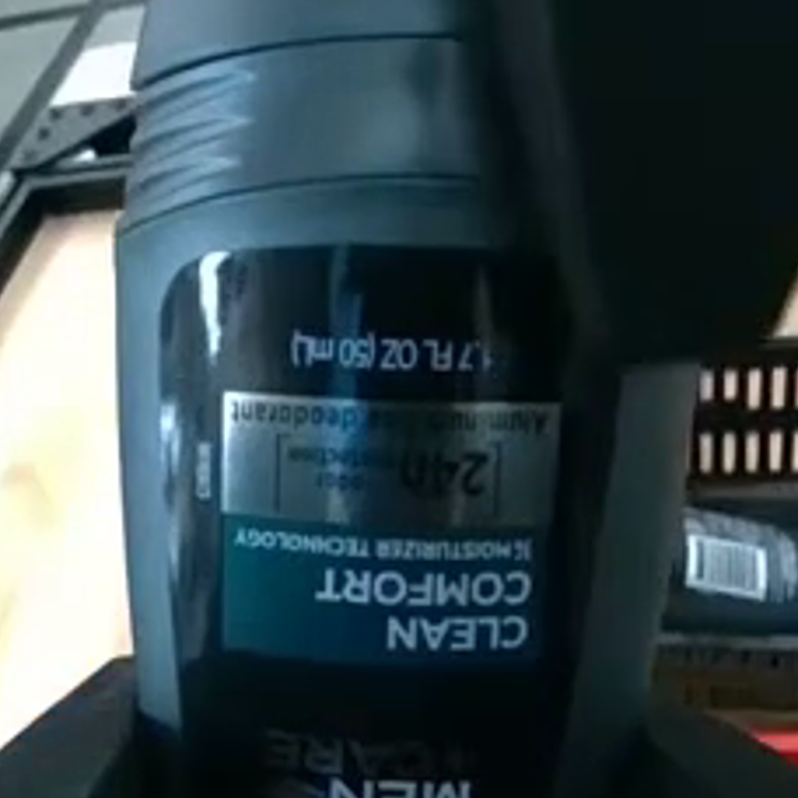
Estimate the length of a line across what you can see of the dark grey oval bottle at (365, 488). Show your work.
Real span: about 3.8 cm
Opposite edges: (124, 488), (621, 488)
Apparent span = 621 - 124 = 497 px
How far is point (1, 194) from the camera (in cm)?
60.5
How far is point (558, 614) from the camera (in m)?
0.08
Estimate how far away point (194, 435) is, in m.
0.08
